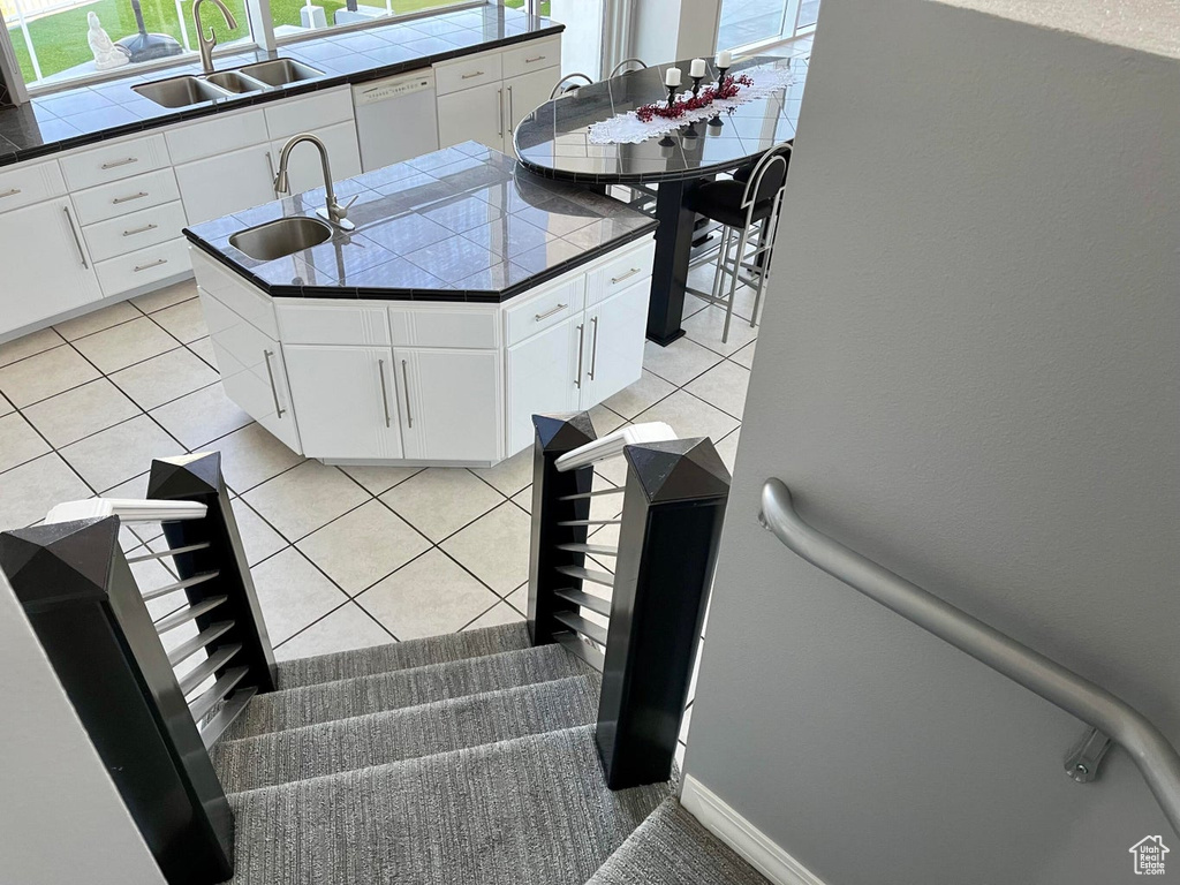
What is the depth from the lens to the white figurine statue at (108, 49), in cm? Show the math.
Edge pixels: (87, 14), (128, 64)
Physical size across the view: about 33.5 cm
Size in the image = sqrt((128 - 87)^2 + (64 - 14)^2) = 65 px
Focal length: about 900 px
Distance = focal length * physical size / size in the image = 900 * 33.5 / 65 = 463.8 cm
